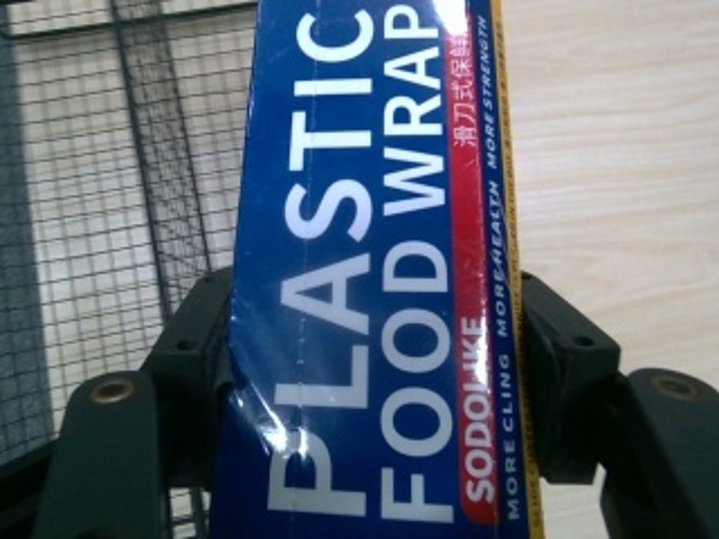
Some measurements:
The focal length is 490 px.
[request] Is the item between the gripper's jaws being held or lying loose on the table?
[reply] It is being held between the gripper's jaws.
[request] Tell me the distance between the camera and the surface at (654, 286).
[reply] 38.4 cm
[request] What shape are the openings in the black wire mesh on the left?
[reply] They are small squares or rectangles formed by the crossing wires.
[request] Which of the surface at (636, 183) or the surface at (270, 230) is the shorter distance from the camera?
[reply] the surface at (270, 230)
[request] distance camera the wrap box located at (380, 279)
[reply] 8.1 cm
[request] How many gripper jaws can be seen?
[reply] Two gripper jaws can be seen, one on each side.
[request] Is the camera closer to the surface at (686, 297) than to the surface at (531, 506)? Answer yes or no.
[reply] no
